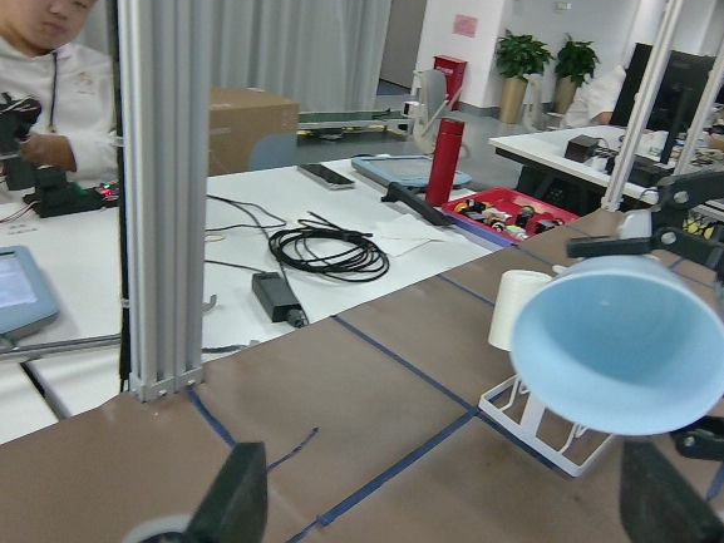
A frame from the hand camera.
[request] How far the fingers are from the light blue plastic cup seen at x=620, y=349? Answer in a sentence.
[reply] The gap between the jaw tips and the light blue plastic cup seen at x=620, y=349 is about 15.2 cm.
